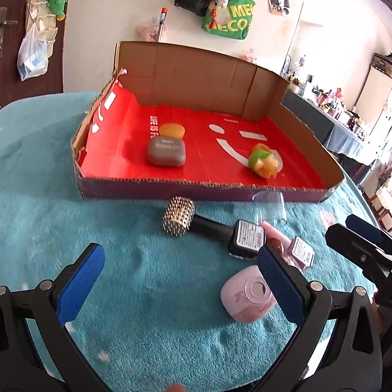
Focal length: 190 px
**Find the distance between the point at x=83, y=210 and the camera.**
0.161 meters

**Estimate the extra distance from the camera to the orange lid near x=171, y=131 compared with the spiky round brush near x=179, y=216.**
0.092 meters

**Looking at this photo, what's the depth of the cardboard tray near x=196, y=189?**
0.176 meters

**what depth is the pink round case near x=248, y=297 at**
0.127 meters

